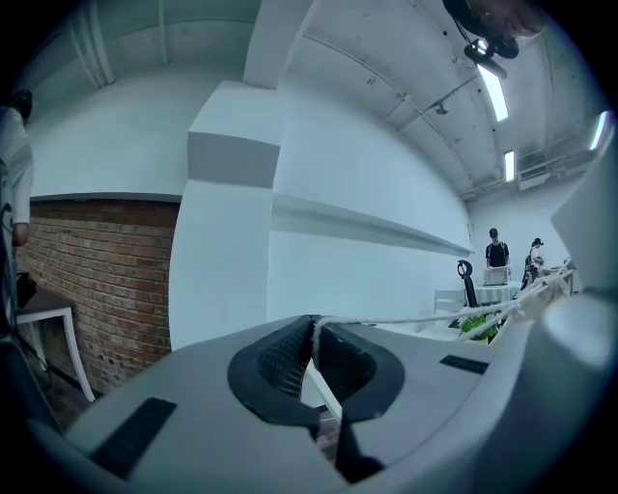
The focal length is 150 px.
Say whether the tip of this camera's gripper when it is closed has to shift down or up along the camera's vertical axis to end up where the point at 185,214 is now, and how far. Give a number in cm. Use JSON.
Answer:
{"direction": "up", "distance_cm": 18.1}

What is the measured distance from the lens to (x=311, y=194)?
82.4cm

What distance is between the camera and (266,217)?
0.656 metres

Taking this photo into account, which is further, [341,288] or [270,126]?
[341,288]

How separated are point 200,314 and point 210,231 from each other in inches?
13.66

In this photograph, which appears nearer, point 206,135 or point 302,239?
point 206,135

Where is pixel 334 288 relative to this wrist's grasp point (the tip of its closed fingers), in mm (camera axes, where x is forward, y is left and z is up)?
(831, -158, -244)

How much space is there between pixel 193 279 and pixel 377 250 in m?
1.256

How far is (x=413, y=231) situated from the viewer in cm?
134.6

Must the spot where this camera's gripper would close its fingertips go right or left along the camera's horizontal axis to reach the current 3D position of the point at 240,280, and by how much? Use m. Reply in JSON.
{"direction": "left", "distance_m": 0.294}

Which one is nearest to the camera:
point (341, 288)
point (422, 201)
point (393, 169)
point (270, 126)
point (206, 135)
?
point (206, 135)

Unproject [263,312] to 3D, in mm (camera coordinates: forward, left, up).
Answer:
(581, 200, -292)

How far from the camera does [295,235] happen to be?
89.5cm

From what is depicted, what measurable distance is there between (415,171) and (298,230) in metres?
1.904

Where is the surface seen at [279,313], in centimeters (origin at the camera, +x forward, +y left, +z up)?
(76.7, 16.9, -38.6)

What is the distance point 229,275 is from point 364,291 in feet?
3.039

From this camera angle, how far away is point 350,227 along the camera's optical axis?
3.597ft

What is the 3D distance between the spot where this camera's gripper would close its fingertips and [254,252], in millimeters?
557

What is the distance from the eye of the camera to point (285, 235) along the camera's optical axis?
867 millimetres

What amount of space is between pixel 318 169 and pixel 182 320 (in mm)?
1073

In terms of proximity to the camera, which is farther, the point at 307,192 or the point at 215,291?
the point at 307,192

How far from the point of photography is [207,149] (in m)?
0.482

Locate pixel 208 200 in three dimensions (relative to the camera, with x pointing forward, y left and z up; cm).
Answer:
(55.7, 44.8, 19.6)

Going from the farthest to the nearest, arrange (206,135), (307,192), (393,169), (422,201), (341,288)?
(422,201) → (393,169) → (341,288) → (307,192) → (206,135)

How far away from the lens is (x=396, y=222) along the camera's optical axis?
1147 mm

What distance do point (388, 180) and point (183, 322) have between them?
174.9cm

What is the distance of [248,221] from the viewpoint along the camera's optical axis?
0.620m
